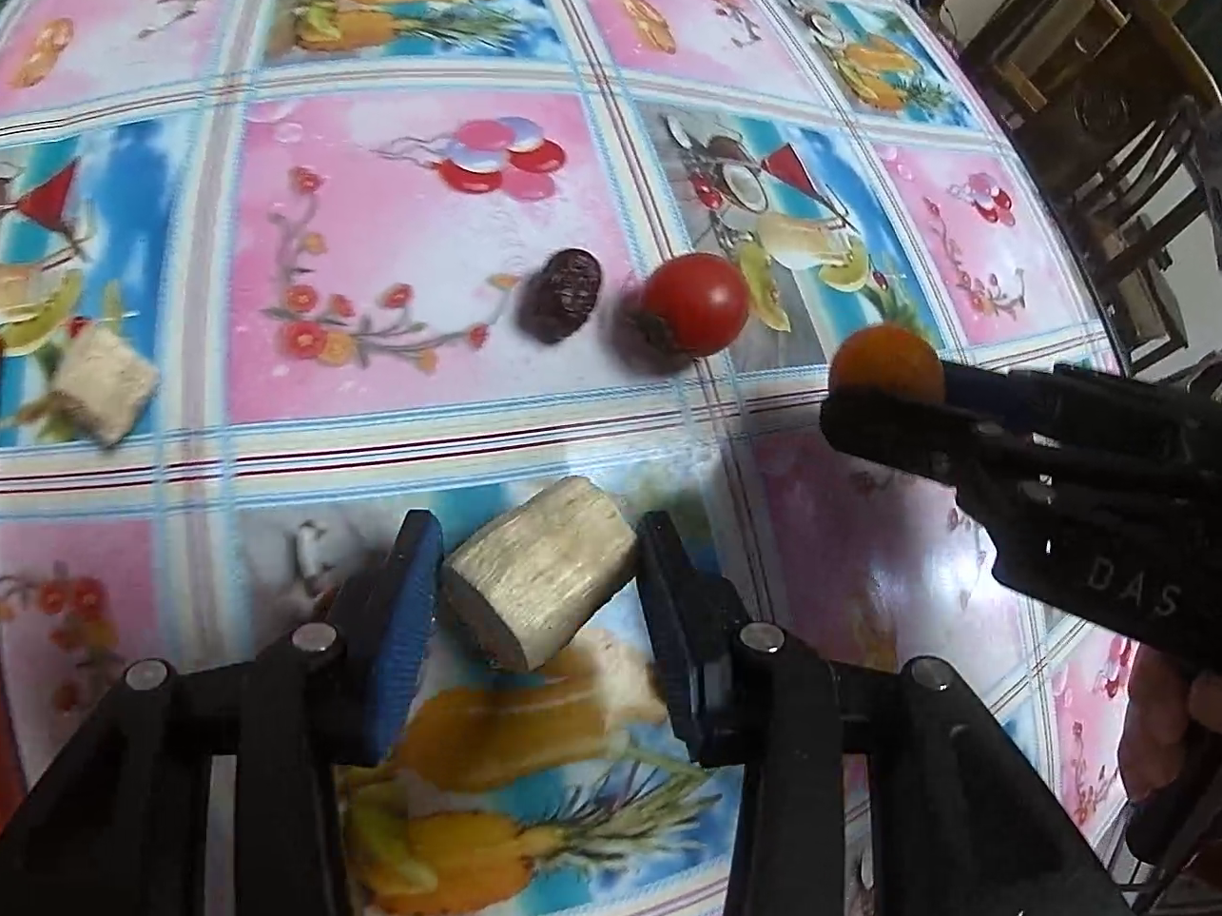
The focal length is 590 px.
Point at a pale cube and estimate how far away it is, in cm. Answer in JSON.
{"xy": [104, 379], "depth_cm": 11.1}
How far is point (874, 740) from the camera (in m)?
0.060
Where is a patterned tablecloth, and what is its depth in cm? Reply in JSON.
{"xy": [356, 17], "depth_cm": 20.5}
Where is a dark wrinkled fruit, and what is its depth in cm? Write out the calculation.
Pixel: (562, 295)
Endpoints: (523, 333), (597, 260)
Size in pixels = sqrt((597 - 523)**2 + (333 - 260)**2) = 104 px
Actual size ~ 2.9 cm
Depth = focal length * actual size / size in pixels = 590 * 2.9 / 104 = 16.5 cm
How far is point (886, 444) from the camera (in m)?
0.125
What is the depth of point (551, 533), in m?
0.106
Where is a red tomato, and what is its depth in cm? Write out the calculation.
Pixel: (688, 304)
Endpoints: (664, 262), (735, 339)
Size in pixels = sqrt((735 - 664)**2 + (339 - 262)**2) = 105 px
Actual size ~ 2.9 cm
Depth = focal length * actual size / size in pixels = 590 * 2.9 / 105 = 16.3 cm
